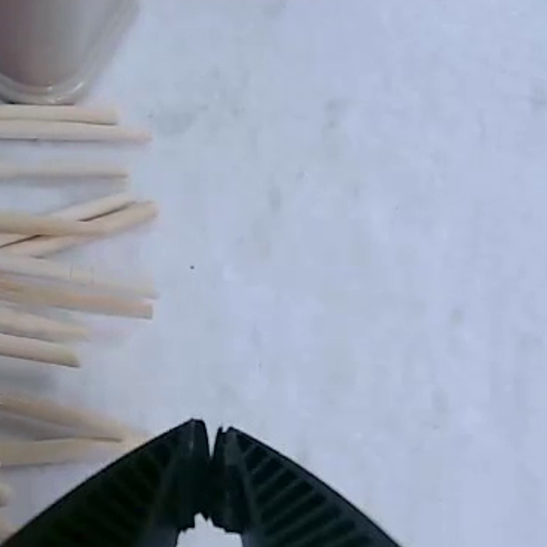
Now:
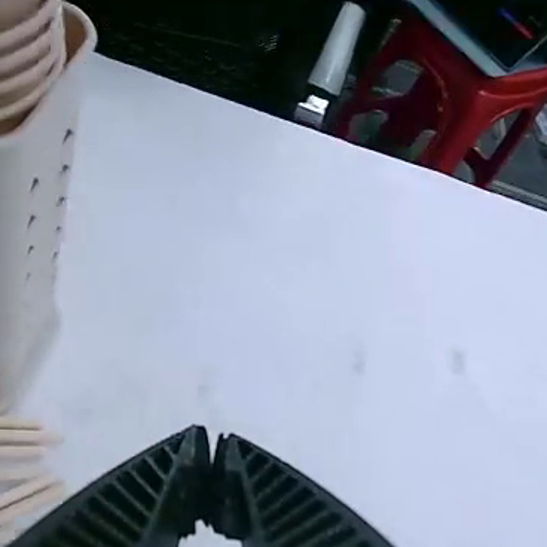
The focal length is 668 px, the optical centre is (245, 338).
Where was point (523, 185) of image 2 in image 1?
out of view
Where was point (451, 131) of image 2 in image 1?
out of view
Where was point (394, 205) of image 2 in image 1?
out of view
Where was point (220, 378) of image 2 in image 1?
[351, 99]
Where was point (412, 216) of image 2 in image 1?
out of view
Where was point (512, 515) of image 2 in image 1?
out of view
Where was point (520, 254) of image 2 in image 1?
out of view
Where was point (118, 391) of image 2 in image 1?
[215, 100]
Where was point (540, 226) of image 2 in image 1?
out of view
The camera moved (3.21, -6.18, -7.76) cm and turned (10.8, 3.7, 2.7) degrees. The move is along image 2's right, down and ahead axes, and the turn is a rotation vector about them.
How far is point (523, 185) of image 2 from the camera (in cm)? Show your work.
In image 1: out of view, so can't triangulate
Depth by eye ~ 198.2 cm
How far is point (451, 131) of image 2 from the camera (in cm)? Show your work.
In image 1: out of view, so can't triangulate
Depth by eye ~ 131.8 cm
